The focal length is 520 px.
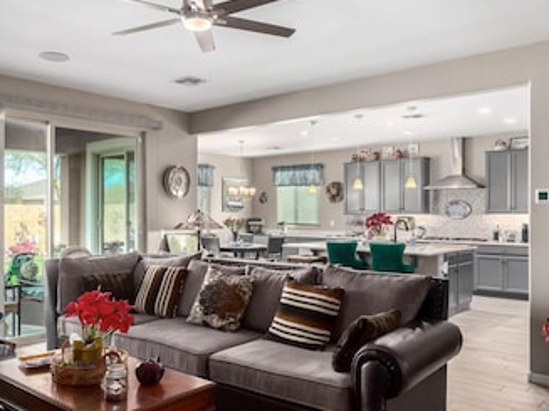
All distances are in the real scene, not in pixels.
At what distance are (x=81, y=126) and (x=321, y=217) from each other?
21.0 feet

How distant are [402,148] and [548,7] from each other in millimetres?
6365

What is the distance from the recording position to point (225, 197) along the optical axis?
11.6 m

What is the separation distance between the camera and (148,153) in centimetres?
653

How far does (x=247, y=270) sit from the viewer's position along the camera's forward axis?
416 cm

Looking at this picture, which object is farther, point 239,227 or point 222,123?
point 239,227

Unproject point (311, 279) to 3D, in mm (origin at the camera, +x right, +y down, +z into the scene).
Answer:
(256, 537, 3796)

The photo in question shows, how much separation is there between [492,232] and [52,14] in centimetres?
786

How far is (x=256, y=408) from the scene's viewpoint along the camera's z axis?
3060mm

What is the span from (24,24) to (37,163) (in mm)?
2160

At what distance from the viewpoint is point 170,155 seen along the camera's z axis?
267 inches

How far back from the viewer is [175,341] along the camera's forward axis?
3532mm

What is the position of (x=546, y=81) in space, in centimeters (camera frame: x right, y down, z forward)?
(213, -97, 430)

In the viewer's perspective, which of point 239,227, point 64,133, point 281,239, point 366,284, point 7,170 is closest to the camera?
point 366,284

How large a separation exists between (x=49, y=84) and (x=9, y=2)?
2.22 metres

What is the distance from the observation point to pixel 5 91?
513 centimetres

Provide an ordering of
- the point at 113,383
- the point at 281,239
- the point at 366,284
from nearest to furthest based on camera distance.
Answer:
the point at 113,383 < the point at 366,284 < the point at 281,239

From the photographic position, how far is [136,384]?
8.40ft

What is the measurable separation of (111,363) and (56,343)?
2310 mm

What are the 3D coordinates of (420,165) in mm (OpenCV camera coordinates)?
(2590, -716, 9611)

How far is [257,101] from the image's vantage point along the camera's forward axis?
636 cm

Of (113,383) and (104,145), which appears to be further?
(104,145)

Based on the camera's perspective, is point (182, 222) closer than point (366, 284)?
No
